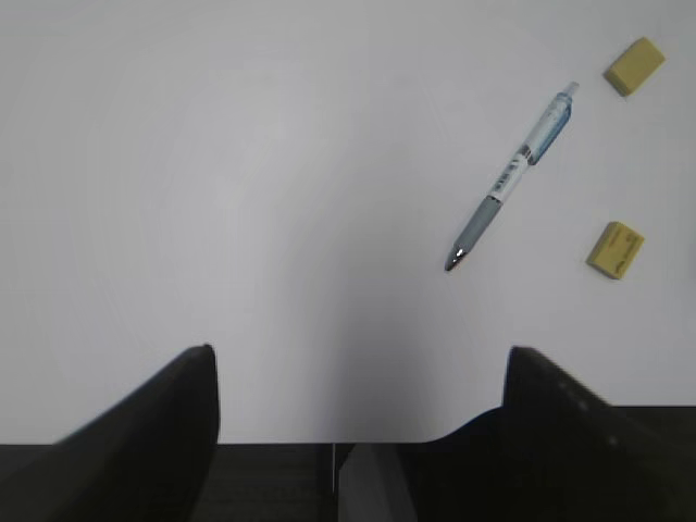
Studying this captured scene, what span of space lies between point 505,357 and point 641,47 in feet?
0.717

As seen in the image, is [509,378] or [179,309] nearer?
[509,378]

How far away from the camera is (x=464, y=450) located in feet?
1.172

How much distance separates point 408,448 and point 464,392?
0.173ft

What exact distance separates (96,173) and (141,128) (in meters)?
0.040

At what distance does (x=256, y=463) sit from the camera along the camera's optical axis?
1.144 feet

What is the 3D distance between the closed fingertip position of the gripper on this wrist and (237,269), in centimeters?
23.6

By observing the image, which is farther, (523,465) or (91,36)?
(91,36)

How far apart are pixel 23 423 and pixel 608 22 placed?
456 mm

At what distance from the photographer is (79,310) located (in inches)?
13.33

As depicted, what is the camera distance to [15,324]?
0.336m

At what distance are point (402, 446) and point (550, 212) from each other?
0.183 metres

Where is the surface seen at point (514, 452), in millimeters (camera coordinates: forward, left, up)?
(112, -35, -44)

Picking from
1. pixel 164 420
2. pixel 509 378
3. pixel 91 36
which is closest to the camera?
pixel 164 420

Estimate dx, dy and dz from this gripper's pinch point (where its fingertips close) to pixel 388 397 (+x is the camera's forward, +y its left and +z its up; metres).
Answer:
(0.230, -0.024, -0.070)

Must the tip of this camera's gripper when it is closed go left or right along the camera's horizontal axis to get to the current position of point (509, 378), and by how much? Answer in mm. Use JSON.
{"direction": "right", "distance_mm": 32}

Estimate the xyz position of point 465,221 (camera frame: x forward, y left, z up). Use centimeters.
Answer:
(35.2, -7.7, 1.3)

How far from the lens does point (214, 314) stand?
34.4cm

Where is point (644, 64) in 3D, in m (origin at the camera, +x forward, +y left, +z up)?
(0.347, -0.190, 0.114)

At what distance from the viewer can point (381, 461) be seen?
355 mm

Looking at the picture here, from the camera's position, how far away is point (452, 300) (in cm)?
35.3

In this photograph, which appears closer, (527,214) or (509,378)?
(509,378)

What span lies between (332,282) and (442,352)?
0.283ft

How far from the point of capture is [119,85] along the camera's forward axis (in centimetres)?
34.0

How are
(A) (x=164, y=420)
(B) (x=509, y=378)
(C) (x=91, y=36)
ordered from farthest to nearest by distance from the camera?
1. (C) (x=91, y=36)
2. (B) (x=509, y=378)
3. (A) (x=164, y=420)

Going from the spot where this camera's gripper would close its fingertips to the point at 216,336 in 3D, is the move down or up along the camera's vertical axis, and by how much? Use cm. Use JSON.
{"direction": "down", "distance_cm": 2.9}

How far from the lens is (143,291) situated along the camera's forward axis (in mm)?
341
